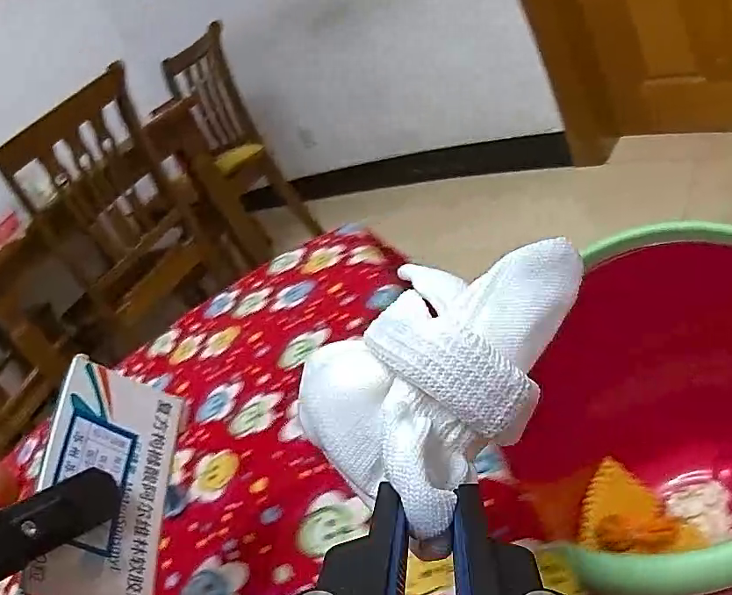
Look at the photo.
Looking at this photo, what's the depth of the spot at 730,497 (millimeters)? 357 mm
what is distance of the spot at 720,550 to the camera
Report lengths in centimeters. 16 cm
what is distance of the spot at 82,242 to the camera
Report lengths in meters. 1.21 m
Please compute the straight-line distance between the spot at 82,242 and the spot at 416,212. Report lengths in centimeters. 111 cm
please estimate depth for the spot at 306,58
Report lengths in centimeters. 197 cm
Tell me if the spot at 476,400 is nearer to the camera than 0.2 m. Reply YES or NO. YES
